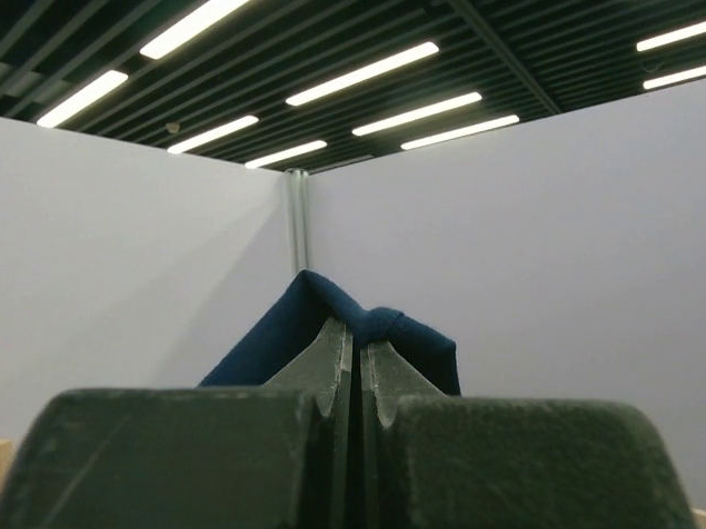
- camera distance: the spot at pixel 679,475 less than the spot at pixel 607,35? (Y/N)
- Y
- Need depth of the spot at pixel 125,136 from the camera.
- 11.6 ft or so.
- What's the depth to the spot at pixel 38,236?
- 1.8 ft from the camera.
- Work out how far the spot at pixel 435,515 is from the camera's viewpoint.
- About 0.1 ft.
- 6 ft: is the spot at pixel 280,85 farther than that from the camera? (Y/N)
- Y
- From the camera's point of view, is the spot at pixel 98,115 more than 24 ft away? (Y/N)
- N
